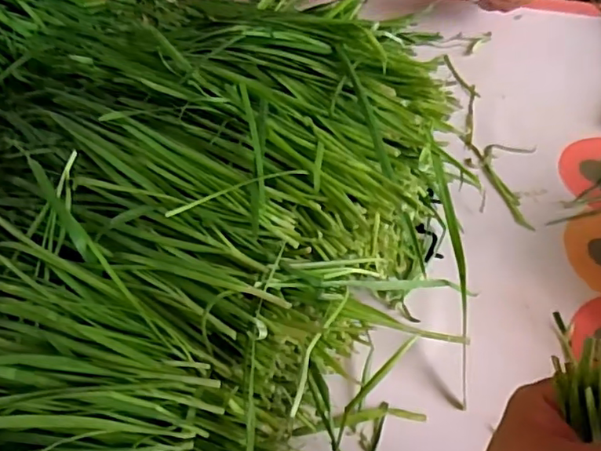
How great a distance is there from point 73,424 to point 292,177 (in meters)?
0.197

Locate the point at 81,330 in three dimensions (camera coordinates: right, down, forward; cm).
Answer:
(-13.1, 6.3, 31.1)

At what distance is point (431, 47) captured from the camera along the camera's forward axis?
63.4 centimetres

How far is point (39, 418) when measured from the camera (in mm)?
295

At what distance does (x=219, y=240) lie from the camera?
12.49 inches

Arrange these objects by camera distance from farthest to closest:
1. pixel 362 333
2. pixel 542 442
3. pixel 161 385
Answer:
pixel 362 333
pixel 161 385
pixel 542 442

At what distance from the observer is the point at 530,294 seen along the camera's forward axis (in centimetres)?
41.8

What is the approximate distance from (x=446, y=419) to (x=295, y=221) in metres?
0.161

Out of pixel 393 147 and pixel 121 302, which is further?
pixel 393 147

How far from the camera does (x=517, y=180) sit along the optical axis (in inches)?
19.55

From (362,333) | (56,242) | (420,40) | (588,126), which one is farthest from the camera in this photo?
(420,40)

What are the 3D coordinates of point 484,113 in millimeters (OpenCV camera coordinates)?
(180, -110, 558)

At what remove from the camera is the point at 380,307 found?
399mm

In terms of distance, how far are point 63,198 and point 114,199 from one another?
0.110 ft

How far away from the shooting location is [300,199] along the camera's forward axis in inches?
13.26

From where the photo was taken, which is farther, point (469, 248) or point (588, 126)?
point (588, 126)

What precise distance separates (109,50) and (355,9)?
0.685 feet

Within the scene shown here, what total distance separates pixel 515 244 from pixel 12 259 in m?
0.377

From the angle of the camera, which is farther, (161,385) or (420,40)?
(420,40)

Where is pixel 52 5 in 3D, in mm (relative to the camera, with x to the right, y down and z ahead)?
(-279, -246, 605)

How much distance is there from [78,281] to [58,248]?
31mm

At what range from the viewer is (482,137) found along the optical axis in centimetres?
53.5

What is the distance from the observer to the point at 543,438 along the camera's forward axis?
212 mm
